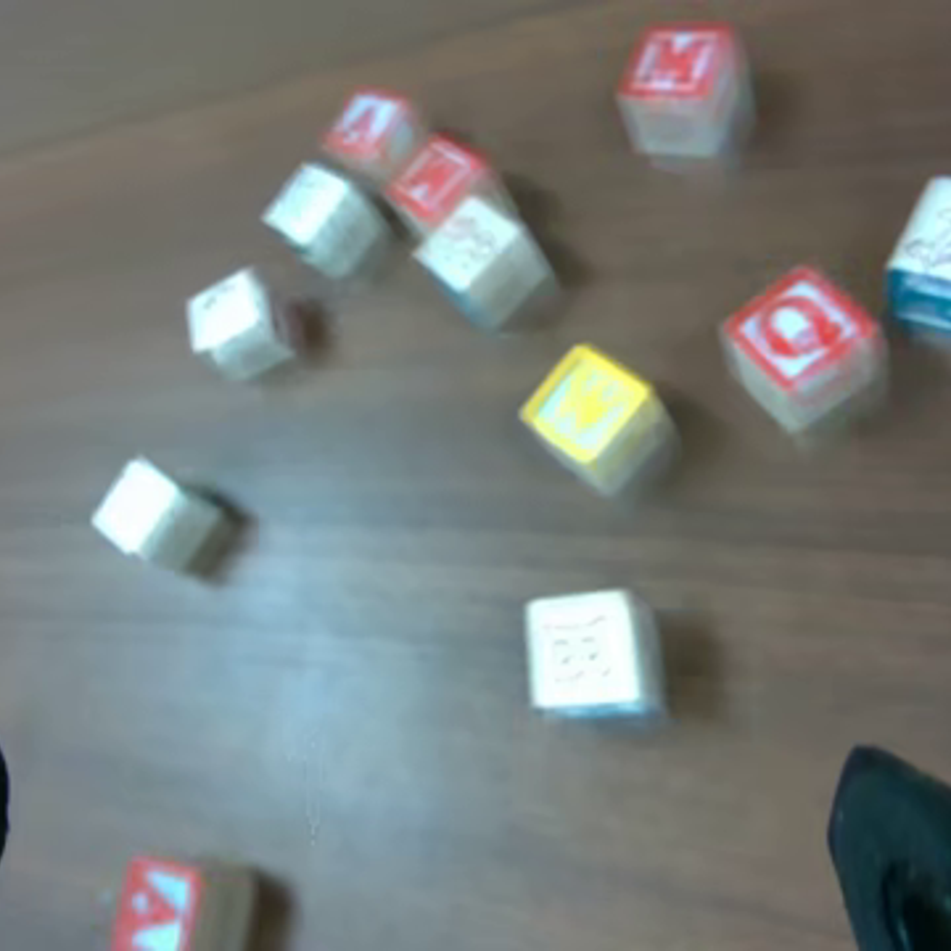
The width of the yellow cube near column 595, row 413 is 33 mm.
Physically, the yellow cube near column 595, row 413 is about 47 mm in length.
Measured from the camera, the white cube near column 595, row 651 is 230 mm away.
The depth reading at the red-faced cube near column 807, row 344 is 236 mm.
